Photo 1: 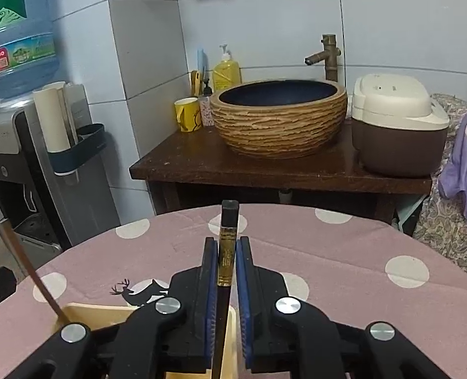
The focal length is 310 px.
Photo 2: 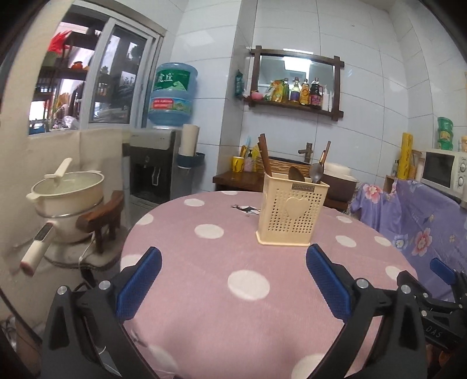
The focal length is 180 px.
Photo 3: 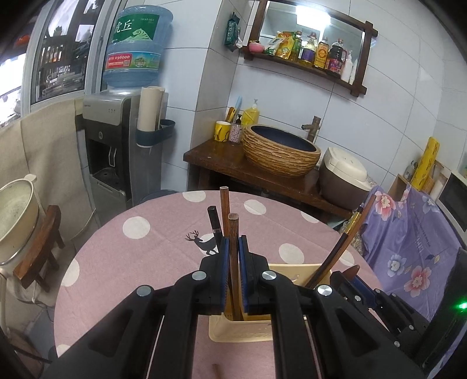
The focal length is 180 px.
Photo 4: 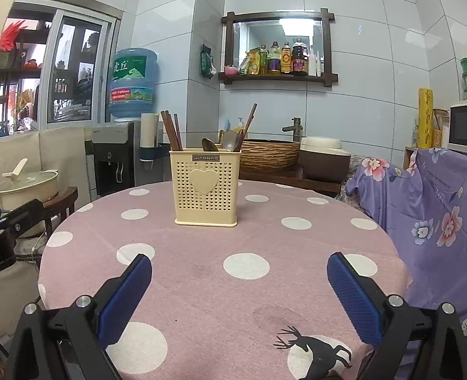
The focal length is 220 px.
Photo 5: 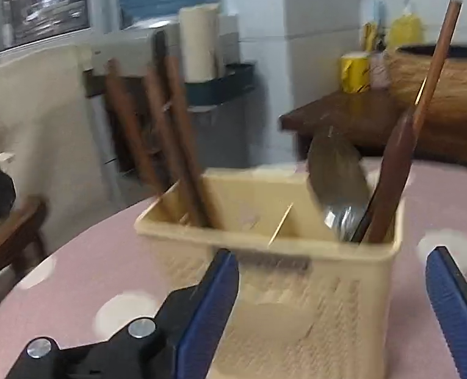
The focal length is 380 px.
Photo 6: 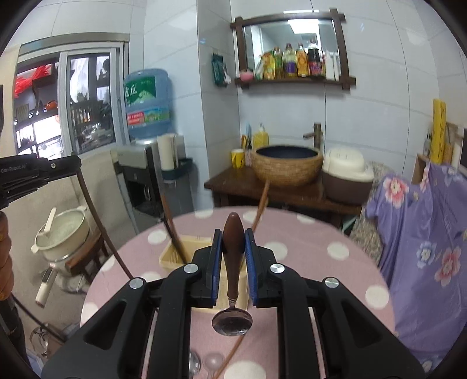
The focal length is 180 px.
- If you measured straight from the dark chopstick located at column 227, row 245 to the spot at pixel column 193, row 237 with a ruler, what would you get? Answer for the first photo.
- 0.417 m
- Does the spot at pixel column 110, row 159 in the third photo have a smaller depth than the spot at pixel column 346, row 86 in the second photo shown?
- yep
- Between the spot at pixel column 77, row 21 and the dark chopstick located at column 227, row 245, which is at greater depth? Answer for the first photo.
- the spot at pixel column 77, row 21
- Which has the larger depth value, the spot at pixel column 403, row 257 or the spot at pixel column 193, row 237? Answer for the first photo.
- the spot at pixel column 193, row 237
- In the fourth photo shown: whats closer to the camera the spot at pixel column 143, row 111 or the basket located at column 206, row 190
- the basket located at column 206, row 190
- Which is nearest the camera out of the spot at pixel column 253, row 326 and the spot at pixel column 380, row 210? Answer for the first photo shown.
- the spot at pixel column 253, row 326
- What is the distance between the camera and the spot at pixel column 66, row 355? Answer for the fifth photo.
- 0.079 m
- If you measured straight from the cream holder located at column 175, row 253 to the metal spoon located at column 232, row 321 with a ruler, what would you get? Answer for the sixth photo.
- 0.236 m
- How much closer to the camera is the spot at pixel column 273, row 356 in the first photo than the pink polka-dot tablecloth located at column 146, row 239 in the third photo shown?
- 0.283 m
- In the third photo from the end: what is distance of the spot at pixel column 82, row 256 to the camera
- 0.302 m
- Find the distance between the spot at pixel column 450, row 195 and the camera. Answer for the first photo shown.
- 0.563 m
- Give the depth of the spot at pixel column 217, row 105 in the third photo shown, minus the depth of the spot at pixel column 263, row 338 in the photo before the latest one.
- 0.675 m
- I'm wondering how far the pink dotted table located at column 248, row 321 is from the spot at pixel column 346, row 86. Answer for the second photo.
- 1.580 m
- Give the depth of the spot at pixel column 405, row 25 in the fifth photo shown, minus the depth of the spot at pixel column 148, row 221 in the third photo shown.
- 0.528 m
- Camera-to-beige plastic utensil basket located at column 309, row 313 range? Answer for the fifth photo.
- 0.185 m
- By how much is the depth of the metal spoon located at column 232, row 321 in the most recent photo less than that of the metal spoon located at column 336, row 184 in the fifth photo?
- 0.128 m
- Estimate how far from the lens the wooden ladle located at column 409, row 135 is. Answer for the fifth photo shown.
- 0.173 m
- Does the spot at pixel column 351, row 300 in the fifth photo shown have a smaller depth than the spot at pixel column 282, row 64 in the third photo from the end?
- yep
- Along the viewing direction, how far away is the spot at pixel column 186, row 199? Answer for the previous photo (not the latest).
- 0.245 m
